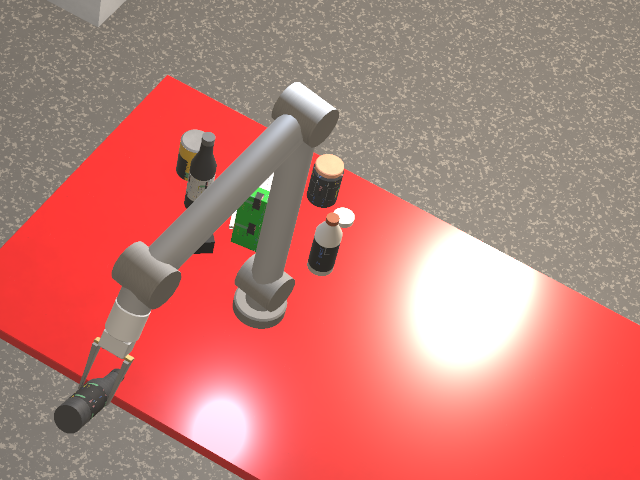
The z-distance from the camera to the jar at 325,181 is 13.7 feet.
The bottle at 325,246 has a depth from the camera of 13.2 feet.
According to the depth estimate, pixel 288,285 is 12.9 feet from the camera.
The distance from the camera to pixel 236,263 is 13.4 feet.
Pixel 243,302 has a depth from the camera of 13.0 feet.
